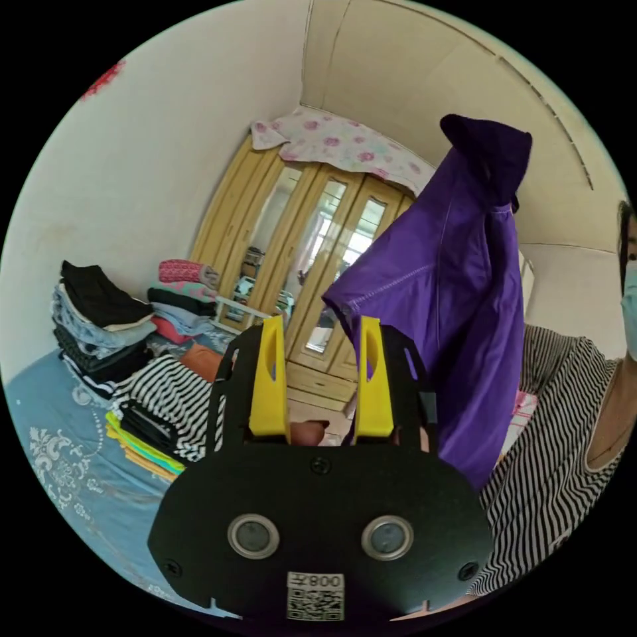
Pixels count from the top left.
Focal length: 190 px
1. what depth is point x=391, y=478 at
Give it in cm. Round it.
Point x=391, y=478 sits about 4 centimeters away.
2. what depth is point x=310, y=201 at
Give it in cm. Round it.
Point x=310, y=201 sits about 160 centimeters away.
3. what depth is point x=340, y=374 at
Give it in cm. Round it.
Point x=340, y=374 sits about 242 centimeters away.
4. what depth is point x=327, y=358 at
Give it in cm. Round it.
Point x=327, y=358 sits about 235 centimeters away.
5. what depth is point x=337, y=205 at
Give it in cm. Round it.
Point x=337, y=205 sits about 164 centimeters away.
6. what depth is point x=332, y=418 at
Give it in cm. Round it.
Point x=332, y=418 sits about 246 centimeters away.
